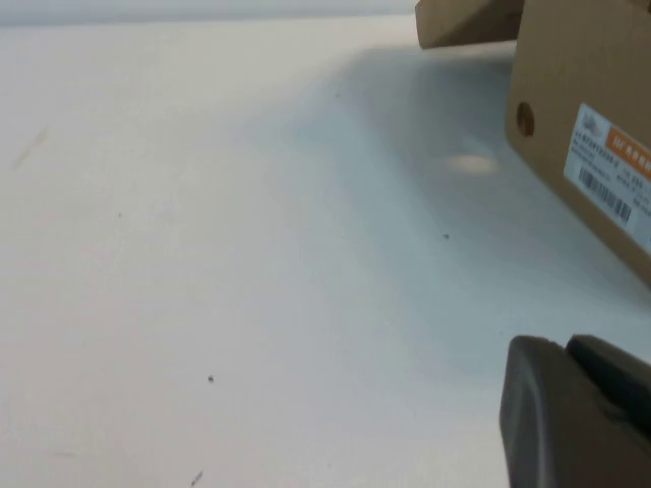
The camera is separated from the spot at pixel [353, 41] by 66.4 cm.
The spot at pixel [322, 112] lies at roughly 52.2 cm from the camera.
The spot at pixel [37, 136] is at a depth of 48.5 cm.
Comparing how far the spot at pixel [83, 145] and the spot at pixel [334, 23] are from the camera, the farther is the spot at pixel [334, 23].
